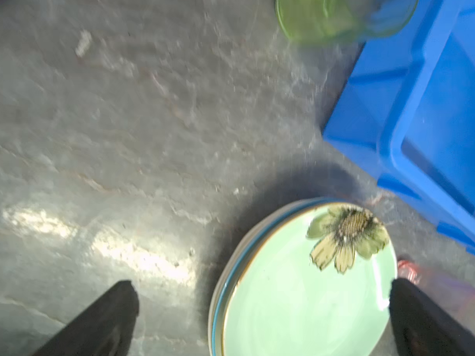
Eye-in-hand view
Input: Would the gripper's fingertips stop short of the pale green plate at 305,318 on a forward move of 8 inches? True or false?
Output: false
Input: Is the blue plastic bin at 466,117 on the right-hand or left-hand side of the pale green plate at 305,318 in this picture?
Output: right
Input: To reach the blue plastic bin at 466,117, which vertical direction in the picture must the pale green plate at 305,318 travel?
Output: up
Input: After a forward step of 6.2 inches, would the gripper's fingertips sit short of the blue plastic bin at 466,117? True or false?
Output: true
